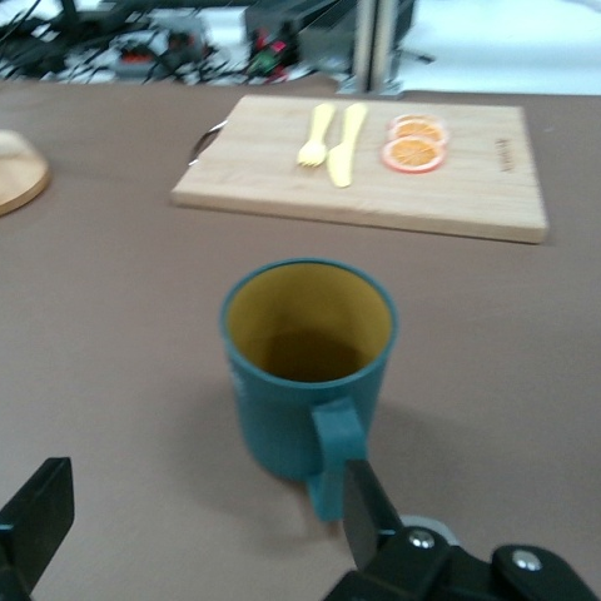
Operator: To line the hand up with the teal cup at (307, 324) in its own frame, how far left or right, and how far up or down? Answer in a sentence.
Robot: The alignment correction needed for the teal cup at (307, 324) in the tool frame is 4.9 centimeters to the right and 4.2 centimeters up.
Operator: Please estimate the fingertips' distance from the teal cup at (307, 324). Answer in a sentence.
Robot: From the fingertips, the distance to the teal cup at (307, 324) comes to 13.3 centimeters.
